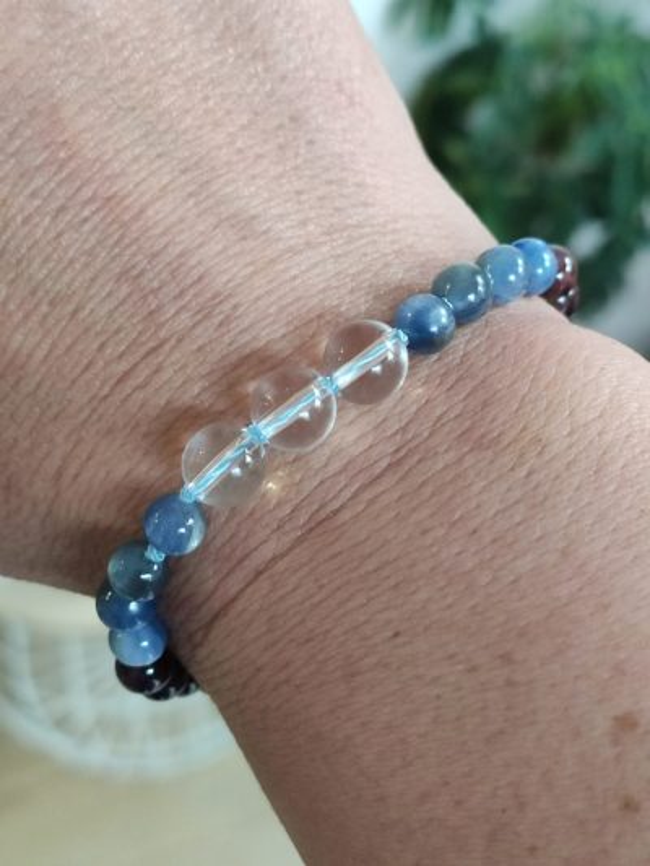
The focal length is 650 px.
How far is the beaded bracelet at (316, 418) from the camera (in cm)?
8.0
